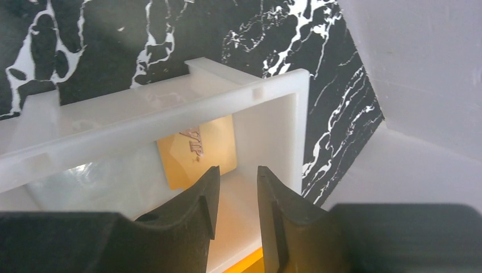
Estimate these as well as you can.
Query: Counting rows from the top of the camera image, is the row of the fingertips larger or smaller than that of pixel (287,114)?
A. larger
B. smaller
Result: A
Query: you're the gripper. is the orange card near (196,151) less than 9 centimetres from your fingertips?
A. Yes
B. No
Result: A
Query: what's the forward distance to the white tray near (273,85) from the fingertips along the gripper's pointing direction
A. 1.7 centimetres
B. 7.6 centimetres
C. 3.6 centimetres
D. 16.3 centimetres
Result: A
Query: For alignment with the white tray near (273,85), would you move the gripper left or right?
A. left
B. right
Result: B
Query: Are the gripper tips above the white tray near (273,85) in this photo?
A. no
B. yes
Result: A
